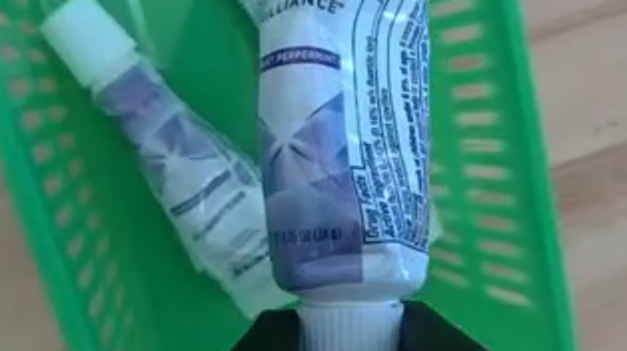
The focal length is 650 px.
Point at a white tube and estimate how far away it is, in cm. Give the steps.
Location: (346, 16)
Edge pixels: (262, 132), (428, 135)
Size in pixels = √((428 - 262)² + (135 - 132)²) = 166 px
Real size ≈ 2.8 cm
Distance = focal length · real size / size in pixels = 650 · 2.8 / 166 = 11.0 cm
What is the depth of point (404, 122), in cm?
10.5
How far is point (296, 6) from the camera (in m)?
0.10
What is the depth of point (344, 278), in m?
0.10
